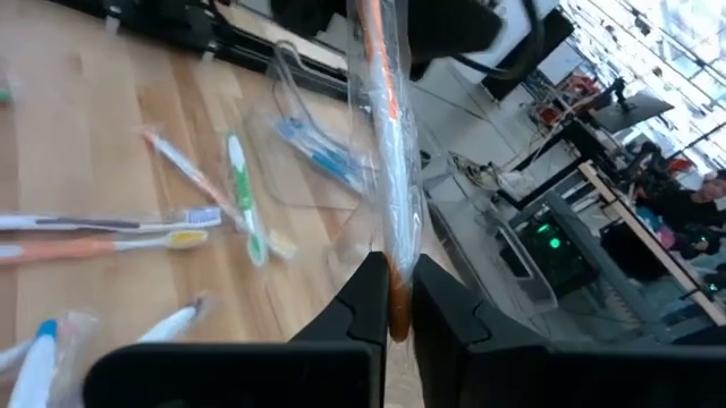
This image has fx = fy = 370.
How far is the spot at pixel (115, 23) located from the spot at pixel (283, 196)?
a) 26.3 centimetres b) 53.0 centimetres
a) 26.3 centimetres
Which of the orange wrapped brush at (386, 149) and the spot at pixel (283, 196) is at the greater distance from the camera?
a) the orange wrapped brush at (386, 149) b) the spot at pixel (283, 196)
b) the spot at pixel (283, 196)
Distance from camera to the spot at pixel (120, 166): does it exceed 50 centimetres?
a) Yes b) No
b) No
